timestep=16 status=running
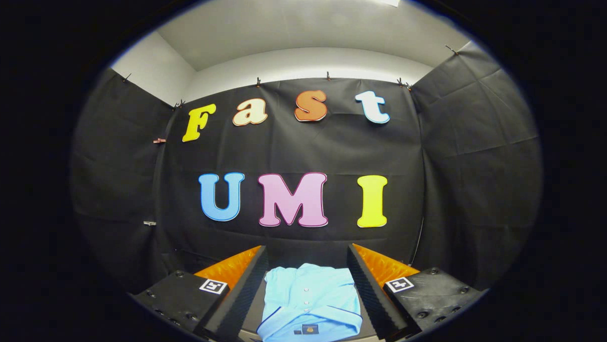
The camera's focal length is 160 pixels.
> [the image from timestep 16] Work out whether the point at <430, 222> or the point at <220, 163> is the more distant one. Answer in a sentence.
It's the point at <220, 163>.
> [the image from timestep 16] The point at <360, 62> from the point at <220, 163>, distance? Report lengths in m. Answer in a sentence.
I'd say 1.547 m.
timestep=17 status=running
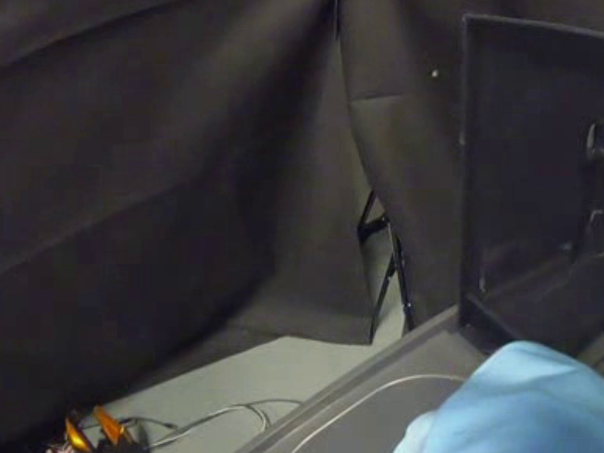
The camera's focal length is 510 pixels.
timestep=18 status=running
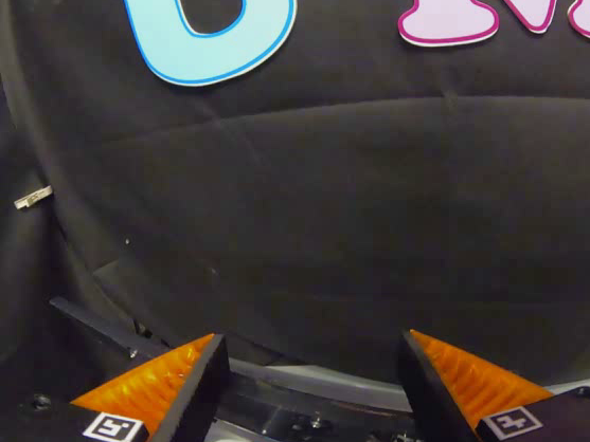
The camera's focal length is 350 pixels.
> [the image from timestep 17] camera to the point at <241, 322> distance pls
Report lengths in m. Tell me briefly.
Around 1.164 m.
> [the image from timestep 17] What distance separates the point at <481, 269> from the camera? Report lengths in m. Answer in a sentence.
It's about 0.278 m away.
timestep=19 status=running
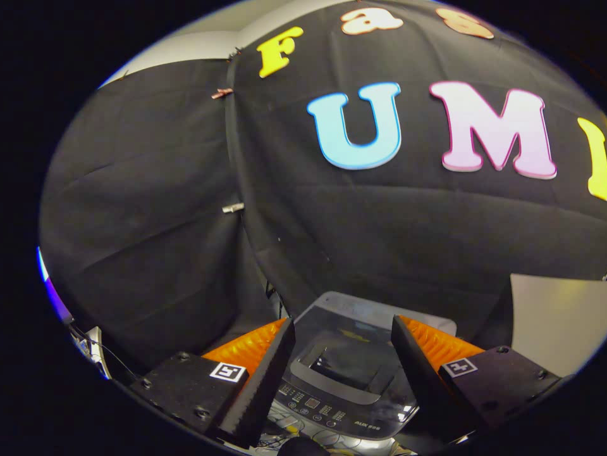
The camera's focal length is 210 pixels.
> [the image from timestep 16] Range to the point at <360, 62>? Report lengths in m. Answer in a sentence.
I'd estimate 1.152 m.
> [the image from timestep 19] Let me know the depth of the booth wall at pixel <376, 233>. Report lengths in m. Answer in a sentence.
The booth wall at pixel <376, 233> sits about 0.647 m away.
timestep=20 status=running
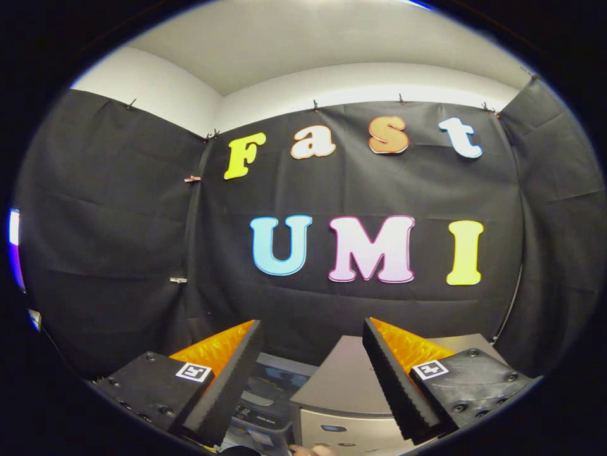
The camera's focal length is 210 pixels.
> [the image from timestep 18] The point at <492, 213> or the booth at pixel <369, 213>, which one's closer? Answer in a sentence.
The point at <492, 213> is closer.
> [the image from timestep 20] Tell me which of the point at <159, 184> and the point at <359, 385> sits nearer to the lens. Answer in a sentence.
The point at <359, 385> is nearer.
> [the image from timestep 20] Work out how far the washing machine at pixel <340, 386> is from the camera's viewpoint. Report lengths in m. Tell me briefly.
Roughly 0.246 m from the viewpoint.
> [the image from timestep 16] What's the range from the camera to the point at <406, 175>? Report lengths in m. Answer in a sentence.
The camera is 0.720 m from the point at <406, 175>.
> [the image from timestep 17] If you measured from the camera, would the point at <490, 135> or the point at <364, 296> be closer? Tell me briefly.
The point at <490, 135>, it seems.
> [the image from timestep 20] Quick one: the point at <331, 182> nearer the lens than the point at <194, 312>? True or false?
True.
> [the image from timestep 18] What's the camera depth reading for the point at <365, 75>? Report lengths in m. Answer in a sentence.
Its depth is about 0.356 m.
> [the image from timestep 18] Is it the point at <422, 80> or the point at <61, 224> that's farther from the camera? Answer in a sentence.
It would be the point at <61, 224>.
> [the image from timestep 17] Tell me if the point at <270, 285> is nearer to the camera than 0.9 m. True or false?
False.
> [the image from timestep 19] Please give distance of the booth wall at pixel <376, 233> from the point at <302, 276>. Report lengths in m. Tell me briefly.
Approximately 0.521 m.
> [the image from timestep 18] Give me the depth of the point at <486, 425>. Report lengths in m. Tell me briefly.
Roughly 0.067 m.
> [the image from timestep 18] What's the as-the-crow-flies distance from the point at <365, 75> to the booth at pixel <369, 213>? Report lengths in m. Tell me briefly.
roughly 0.207 m
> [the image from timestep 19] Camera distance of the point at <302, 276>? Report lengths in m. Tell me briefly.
Roughly 1.025 m from the viewpoint.
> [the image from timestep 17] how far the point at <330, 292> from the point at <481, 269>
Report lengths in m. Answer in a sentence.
My estimate is 0.883 m.
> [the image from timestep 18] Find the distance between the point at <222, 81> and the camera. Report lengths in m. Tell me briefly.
0.434 m or so.
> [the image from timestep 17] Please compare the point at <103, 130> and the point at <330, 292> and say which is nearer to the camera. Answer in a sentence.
The point at <103, 130> is in front.
